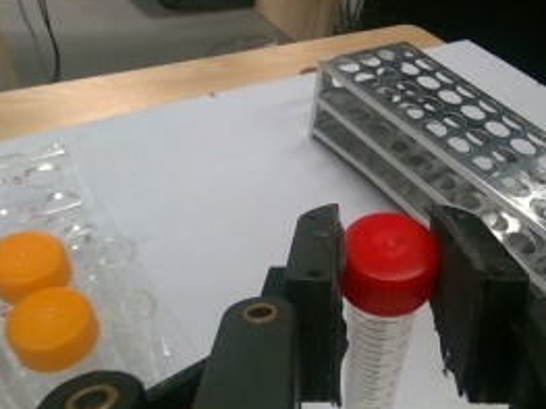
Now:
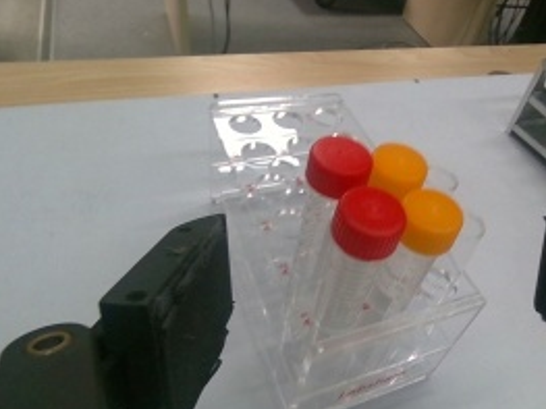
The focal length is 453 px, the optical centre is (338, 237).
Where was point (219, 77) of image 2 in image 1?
out of view
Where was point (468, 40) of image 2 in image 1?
[320, 25]
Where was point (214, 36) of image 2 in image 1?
[41, 54]
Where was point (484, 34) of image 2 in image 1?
[336, 17]
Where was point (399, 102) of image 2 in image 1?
[192, 123]
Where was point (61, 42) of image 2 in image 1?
out of view
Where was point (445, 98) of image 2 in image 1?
[244, 109]
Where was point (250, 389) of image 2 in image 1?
out of view
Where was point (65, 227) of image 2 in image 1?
out of view
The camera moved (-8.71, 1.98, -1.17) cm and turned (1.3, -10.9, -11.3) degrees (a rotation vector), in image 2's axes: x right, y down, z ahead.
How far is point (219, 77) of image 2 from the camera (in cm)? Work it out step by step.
Same point in image 1: out of view, so can't triangulate
Depth by eye ≈ 43.2 cm
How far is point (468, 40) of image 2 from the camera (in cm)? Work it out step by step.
Same point in image 1: (320, 25)
Lens distortion: small
Without the rotation = (320, 25) rotated by (-1.3, 10.9, 11.3) degrees = (447, 43)
Parallax in x = 447 - 468 = -21 px
Pixels from centre = 447 - 338 = 109 px
Depth = (focal length * move right - pixels from centre * move ahead) / parallax = (453 * (-8.71) - 109 * (-1.17)) / (-21) = (-3945.63 - (-127.53)) / (-21) = -3818.1 / (-21) = 181.8 cm
